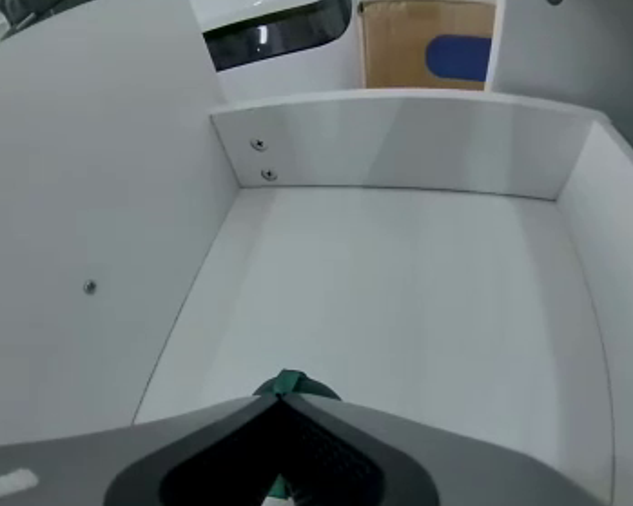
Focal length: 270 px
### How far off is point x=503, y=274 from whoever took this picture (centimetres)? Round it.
17cm, roughly.

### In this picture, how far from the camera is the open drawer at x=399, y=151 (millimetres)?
Estimated at 197mm.

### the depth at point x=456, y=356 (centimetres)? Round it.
Estimated at 14cm.

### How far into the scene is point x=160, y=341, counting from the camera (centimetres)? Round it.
Roughly 16cm from the viewpoint.

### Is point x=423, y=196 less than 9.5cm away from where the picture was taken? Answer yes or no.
no

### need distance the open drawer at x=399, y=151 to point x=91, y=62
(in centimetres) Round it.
About 20cm, straight-line.

